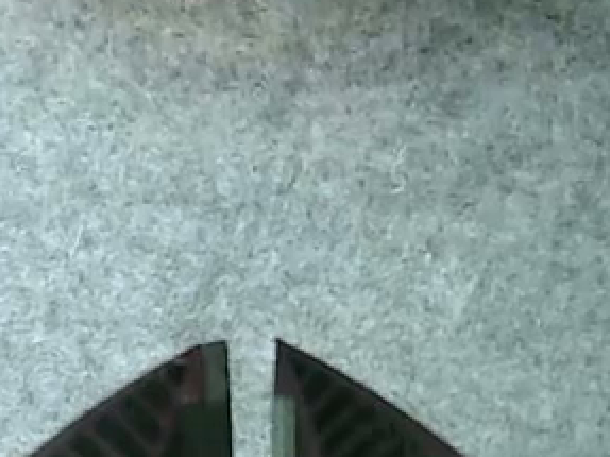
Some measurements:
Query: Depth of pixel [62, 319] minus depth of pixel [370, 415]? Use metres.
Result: 0.093 meters.
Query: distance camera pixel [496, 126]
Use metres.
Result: 0.197 meters.
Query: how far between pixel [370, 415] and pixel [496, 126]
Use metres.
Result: 0.095 meters.
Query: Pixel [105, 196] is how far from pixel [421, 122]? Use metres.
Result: 0.068 meters.
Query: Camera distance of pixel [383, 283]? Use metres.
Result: 0.208 meters.
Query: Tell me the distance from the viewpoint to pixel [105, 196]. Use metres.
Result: 0.201 meters.
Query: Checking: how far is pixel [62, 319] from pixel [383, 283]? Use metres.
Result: 0.071 meters.
